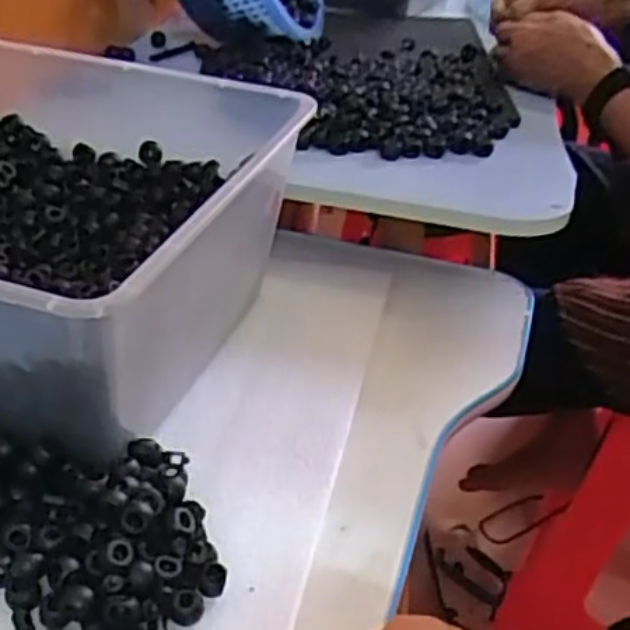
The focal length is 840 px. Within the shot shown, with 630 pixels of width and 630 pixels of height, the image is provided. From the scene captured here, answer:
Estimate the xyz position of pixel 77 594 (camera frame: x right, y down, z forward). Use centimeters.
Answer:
(-11.3, 13.3, 37.5)

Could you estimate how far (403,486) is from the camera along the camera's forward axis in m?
0.508

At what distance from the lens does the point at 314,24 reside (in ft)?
3.339

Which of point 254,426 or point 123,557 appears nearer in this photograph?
point 123,557

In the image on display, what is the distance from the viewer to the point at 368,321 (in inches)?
25.05

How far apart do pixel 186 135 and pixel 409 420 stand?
0.447 metres

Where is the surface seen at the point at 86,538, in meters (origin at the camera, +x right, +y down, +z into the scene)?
(-0.117, 0.114, 0.406)

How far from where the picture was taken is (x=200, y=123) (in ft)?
2.801

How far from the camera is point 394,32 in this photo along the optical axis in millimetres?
1035

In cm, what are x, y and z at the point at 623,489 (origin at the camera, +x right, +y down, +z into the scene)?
(35.0, 20.4, 97.5)

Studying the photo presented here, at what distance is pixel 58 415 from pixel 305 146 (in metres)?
0.394

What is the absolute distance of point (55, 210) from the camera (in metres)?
0.630

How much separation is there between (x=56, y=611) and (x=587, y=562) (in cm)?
77.7

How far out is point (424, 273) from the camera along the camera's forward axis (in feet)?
2.369

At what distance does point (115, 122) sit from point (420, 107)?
0.299m

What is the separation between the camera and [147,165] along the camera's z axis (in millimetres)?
646

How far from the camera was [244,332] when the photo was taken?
613 mm

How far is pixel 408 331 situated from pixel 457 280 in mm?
99

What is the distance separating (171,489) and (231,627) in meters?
0.084
